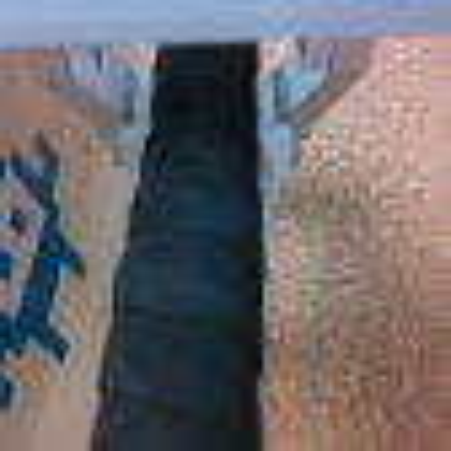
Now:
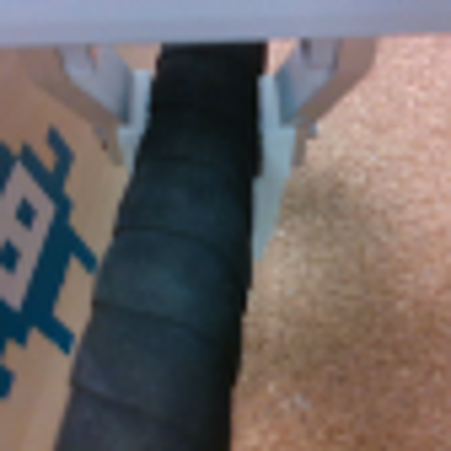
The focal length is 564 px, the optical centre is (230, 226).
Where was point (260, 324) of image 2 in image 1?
out of view
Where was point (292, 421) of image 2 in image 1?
out of view
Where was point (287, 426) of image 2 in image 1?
out of view
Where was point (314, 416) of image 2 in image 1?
out of view
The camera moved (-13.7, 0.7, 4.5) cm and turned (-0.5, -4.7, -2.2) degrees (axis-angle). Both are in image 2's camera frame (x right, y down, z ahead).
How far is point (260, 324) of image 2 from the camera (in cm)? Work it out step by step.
Same point in image 1: out of view, so can't triangulate
Depth ≈ 26.6 cm
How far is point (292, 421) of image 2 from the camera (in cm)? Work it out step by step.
Same point in image 1: out of view, so can't triangulate
Depth ≈ 23.7 cm
